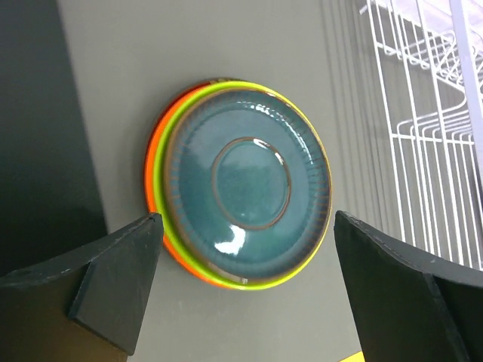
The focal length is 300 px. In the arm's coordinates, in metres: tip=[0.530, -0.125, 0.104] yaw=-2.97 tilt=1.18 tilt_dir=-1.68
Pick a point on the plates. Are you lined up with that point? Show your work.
Plates: pixel (249, 181)
Spot straight below the gripper: (203, 226)
Error right in the picture ≈ 0.038 m
Error up in the picture ≈ 0.035 m
Picture right, in the arm's axes = (cos(yaw), sin(yaw)) = (cos(-2.97), sin(-2.97)) = (-0.985, -0.171)
Picture up, in the arm's axes = (-sin(yaw), cos(yaw)) = (0.171, -0.985)
Move = error right × picture right + error up × picture up = 0.038 × (-0.985, -0.171) + 0.035 × (0.171, -0.985) = (-0.031, -0.041) m
New position = tip + move = (0.530, -0.125) + (-0.031, -0.041) = (0.499, -0.166) m
Distance to move = √((-0.031)² + (-0.041)²) = 0.051 m
Lined up (within 0.02 m)? 0.051 ≥ 0.02, so no
